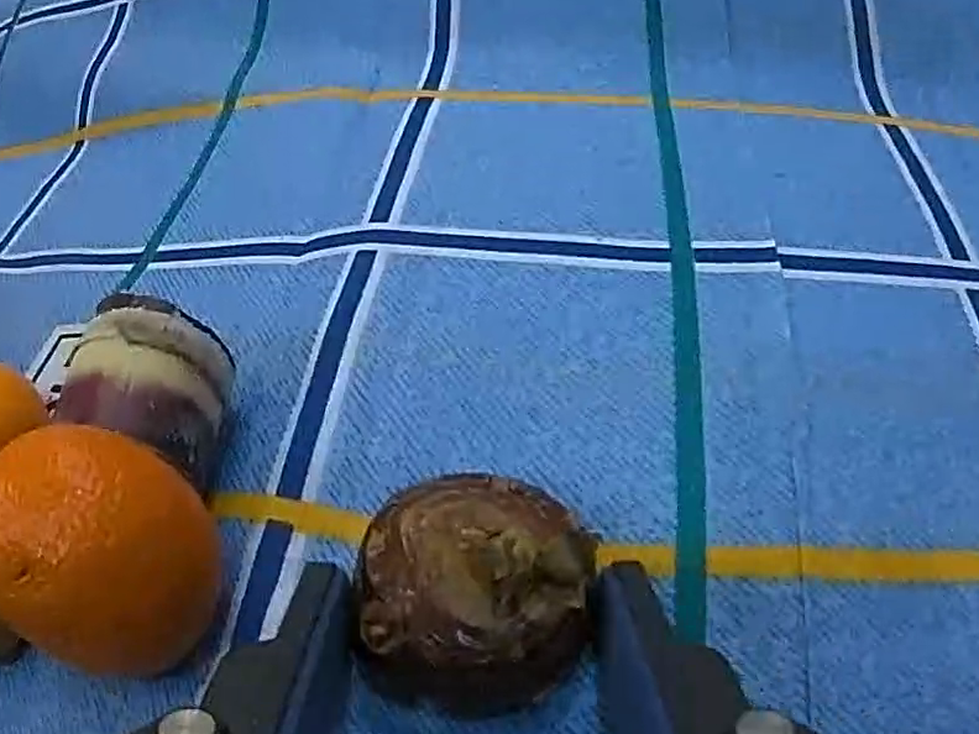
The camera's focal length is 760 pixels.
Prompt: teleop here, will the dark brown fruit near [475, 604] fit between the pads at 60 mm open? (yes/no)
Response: yes

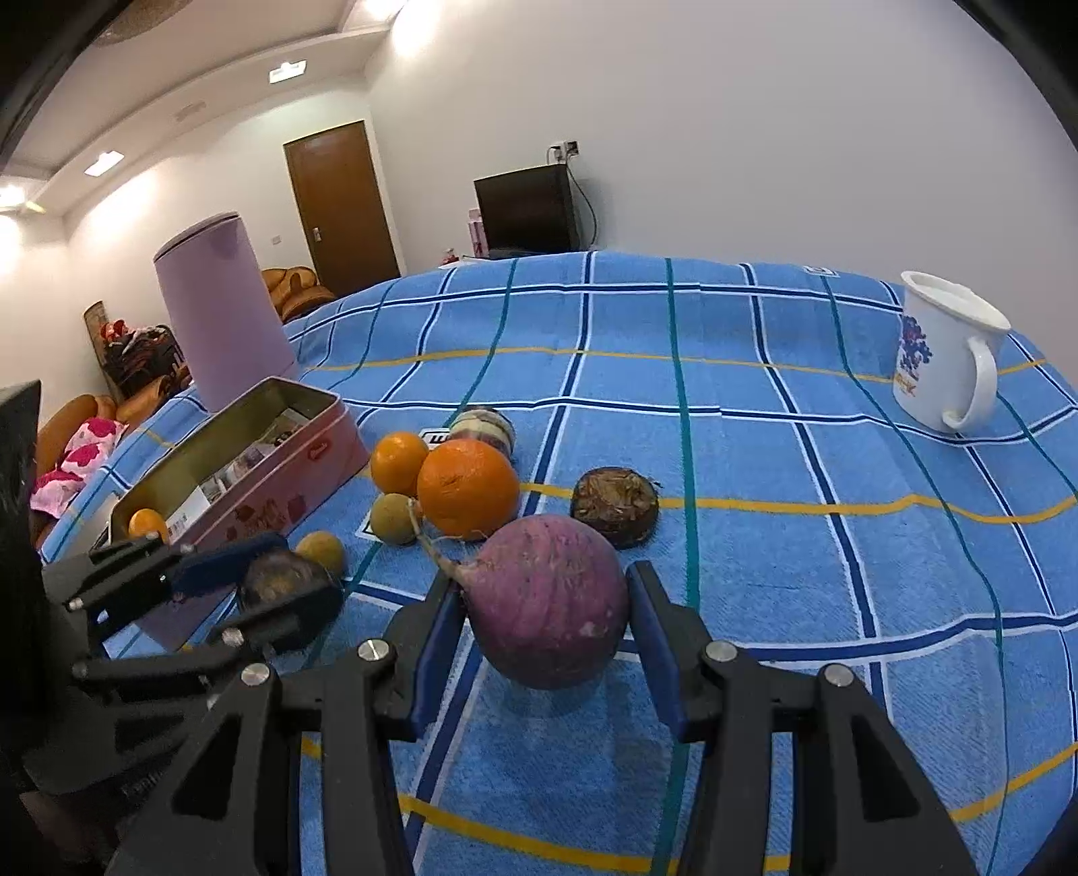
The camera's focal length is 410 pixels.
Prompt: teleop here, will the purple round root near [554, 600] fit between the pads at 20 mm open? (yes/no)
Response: no

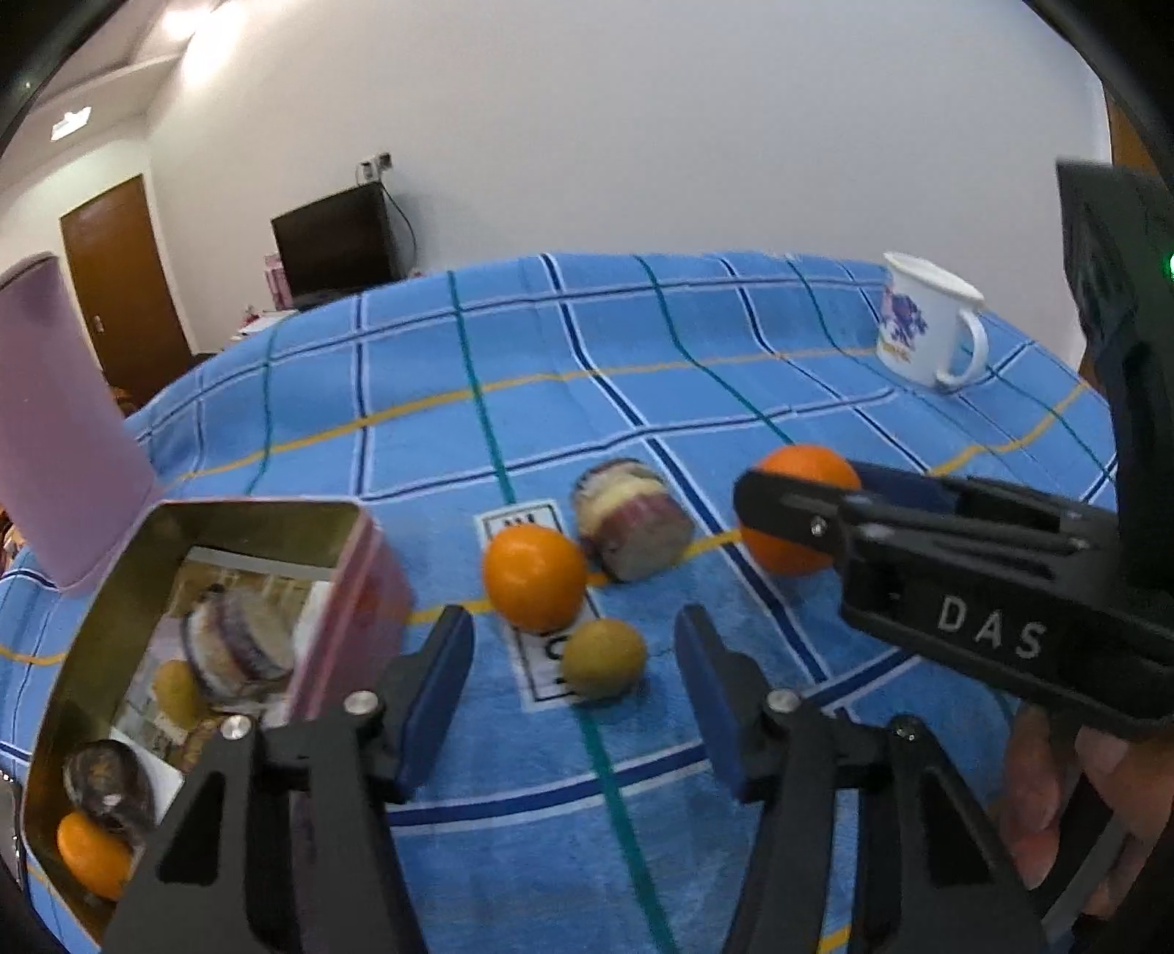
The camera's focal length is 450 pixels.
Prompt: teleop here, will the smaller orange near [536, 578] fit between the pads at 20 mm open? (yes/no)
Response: no

